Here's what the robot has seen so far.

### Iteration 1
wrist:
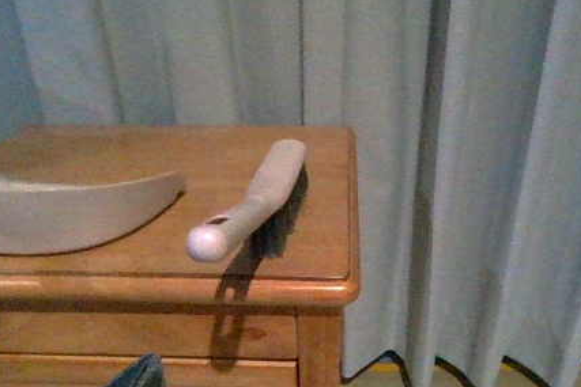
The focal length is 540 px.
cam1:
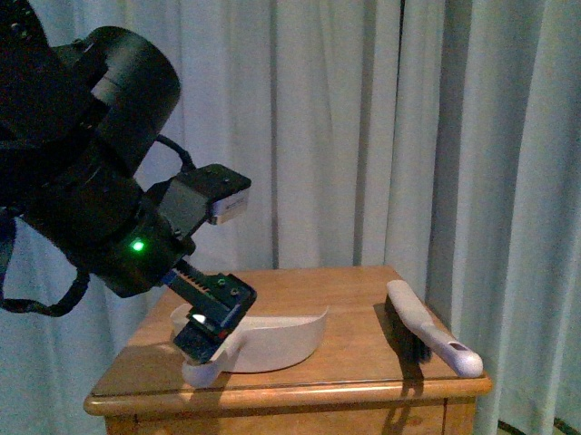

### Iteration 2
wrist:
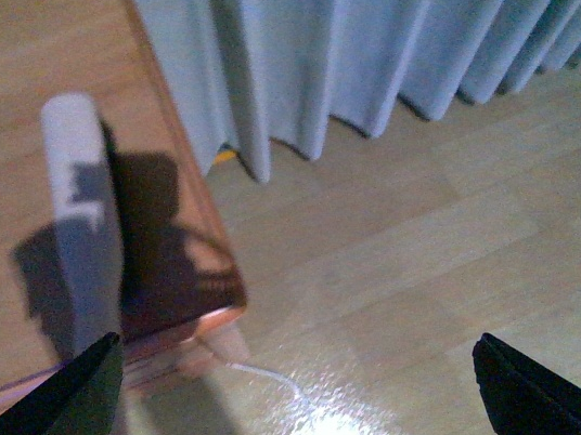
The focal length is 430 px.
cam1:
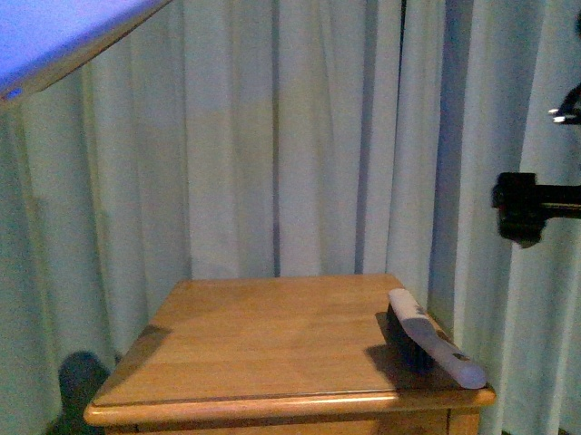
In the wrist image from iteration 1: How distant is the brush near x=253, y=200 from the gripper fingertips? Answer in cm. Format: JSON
{"estimate_cm": 32.4}

